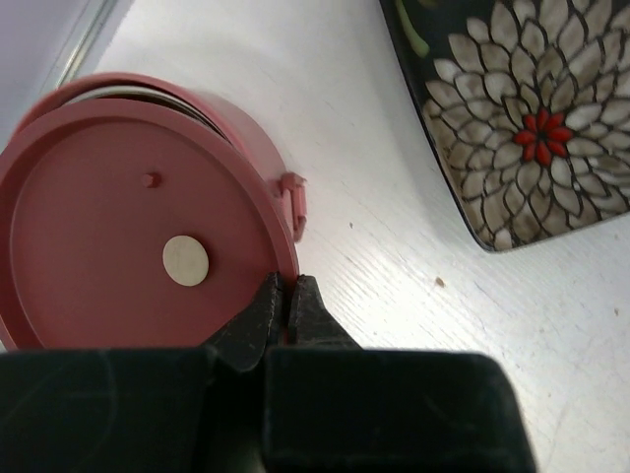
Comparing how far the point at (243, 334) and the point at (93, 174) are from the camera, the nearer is the point at (243, 334).
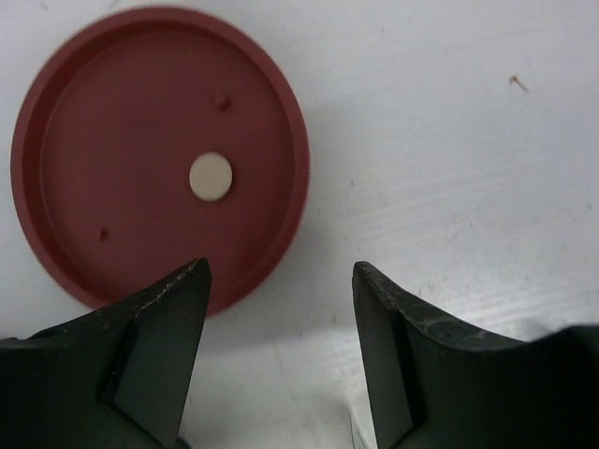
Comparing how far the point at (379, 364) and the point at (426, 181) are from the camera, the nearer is the point at (379, 364).
